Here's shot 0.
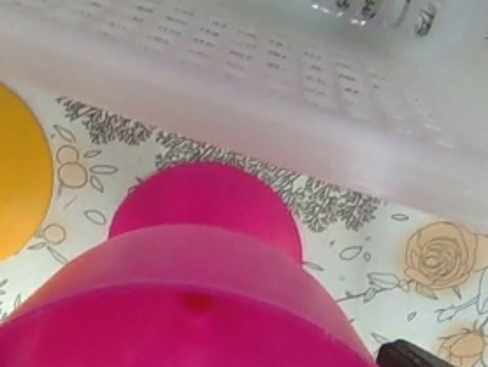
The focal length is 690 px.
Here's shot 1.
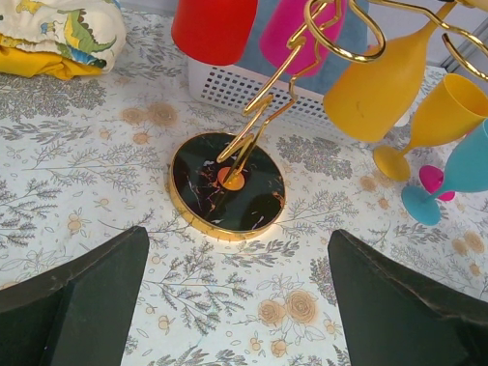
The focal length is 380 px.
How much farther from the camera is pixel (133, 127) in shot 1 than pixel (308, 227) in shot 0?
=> 0.233 m
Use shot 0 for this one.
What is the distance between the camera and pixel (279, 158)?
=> 0.153 m
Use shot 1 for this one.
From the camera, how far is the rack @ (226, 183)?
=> 0.470 m
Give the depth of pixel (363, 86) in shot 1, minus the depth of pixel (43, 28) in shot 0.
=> 0.230 m
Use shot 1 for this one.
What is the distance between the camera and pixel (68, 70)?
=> 0.492 m
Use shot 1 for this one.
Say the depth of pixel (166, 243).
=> 0.422 m
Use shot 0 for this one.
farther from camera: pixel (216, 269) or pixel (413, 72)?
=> pixel (413, 72)
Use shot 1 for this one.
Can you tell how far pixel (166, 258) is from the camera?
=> 0.413 m
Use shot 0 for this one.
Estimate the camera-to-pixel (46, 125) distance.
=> 0.254 m
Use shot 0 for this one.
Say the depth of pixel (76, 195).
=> 0.258 m
